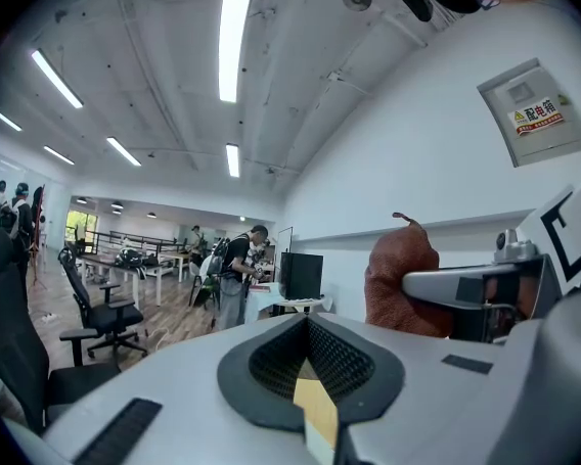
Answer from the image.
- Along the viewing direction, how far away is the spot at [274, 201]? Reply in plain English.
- The camera's distance to the spot at [274, 201] comes out to 4.95 m.
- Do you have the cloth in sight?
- yes
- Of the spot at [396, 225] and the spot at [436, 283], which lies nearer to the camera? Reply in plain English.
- Of the spot at [396, 225] and the spot at [436, 283], the one in front from the camera's view is the spot at [436, 283].
